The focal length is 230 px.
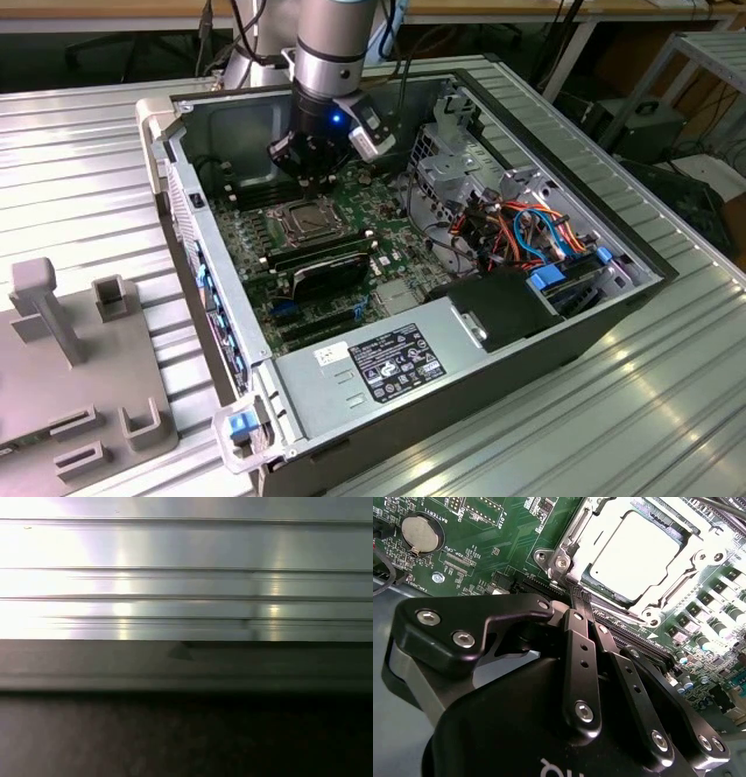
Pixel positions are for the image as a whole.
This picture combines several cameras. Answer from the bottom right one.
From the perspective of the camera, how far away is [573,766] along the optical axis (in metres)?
0.061

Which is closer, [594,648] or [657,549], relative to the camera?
[594,648]

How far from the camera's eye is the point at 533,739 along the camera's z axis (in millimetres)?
63

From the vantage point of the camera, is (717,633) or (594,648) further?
(717,633)

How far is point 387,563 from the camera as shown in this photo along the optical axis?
131 millimetres

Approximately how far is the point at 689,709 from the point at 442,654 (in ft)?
0.337

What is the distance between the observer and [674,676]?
7.21 inches

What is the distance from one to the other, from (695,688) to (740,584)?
106mm

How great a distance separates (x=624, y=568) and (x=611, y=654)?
5.9 cm

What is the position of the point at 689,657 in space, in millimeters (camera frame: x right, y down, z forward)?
(107, 18, 188)

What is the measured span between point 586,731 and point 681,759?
0.041 metres

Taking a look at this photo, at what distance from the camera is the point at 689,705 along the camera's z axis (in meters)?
0.105

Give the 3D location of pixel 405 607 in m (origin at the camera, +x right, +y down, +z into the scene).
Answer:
(-0.049, -0.009, 0.074)

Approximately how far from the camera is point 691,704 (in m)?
0.225

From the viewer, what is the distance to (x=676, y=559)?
0.445ft

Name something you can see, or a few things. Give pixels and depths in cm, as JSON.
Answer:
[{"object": "lowered cpu cover", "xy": [571, 541], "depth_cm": 13.1}]

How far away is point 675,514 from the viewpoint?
126 millimetres

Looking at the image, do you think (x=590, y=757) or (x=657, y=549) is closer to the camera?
(x=590, y=757)
